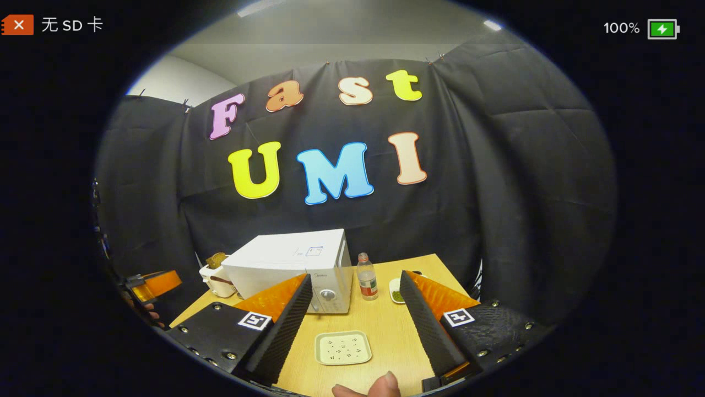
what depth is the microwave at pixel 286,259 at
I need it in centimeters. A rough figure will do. Close to 47 centimeters.
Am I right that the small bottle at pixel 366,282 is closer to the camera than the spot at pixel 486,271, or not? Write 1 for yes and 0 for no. 1
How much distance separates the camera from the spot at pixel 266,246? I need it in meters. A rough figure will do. Approximately 0.58 meters.
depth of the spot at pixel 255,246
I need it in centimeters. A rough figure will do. Depth: 58 centimeters.
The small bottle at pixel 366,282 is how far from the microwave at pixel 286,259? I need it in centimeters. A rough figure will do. roughly 26 centimeters
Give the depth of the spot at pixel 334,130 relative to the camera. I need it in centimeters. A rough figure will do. Somewhere near 82 centimeters.
